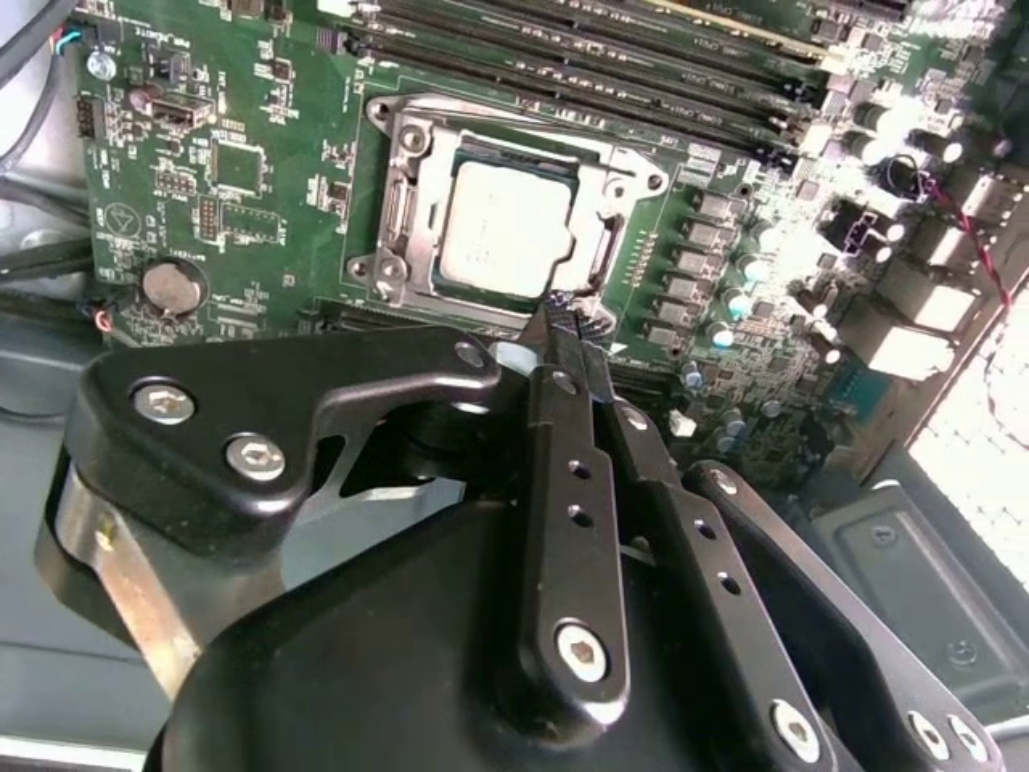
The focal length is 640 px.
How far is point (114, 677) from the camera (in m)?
0.153
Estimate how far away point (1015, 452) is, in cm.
19.3
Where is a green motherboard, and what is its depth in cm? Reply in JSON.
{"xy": [701, 176], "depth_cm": 21.8}
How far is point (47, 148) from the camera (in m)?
0.226
